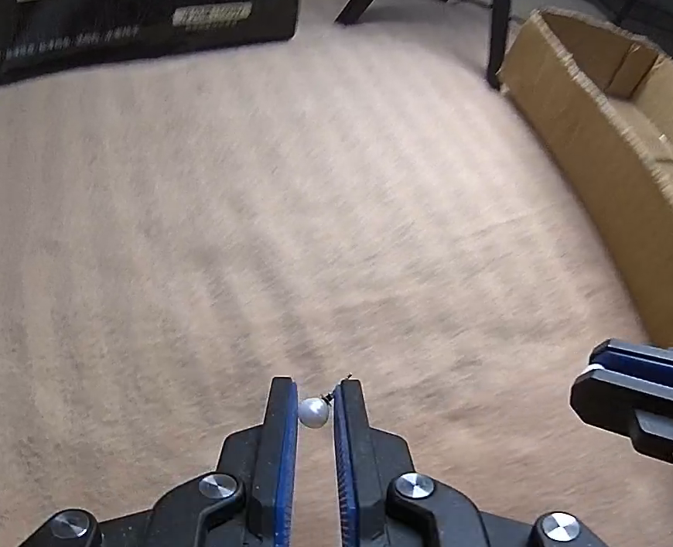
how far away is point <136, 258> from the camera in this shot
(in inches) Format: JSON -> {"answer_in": 7.1}
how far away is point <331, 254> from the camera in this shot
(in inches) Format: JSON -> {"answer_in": 7.9}
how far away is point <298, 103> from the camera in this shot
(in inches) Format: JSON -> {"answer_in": 9.8}
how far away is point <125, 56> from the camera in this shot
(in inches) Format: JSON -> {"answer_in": 9.6}
